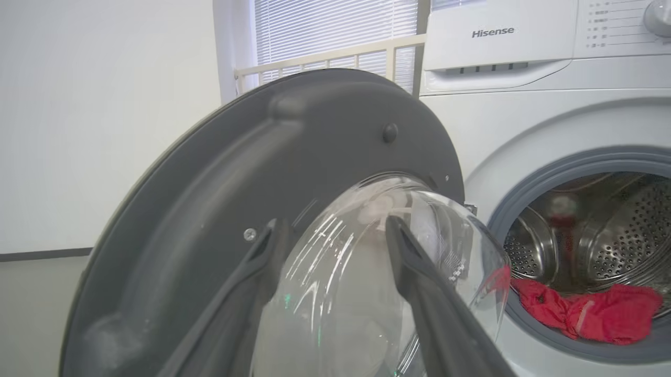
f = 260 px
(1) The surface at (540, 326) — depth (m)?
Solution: 0.416 m
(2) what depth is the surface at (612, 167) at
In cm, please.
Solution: 32.4 cm
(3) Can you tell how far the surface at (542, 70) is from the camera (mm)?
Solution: 332 mm
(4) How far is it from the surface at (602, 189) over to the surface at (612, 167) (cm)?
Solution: 37.3 cm
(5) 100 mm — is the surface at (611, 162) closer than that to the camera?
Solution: No
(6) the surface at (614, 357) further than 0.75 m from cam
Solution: No
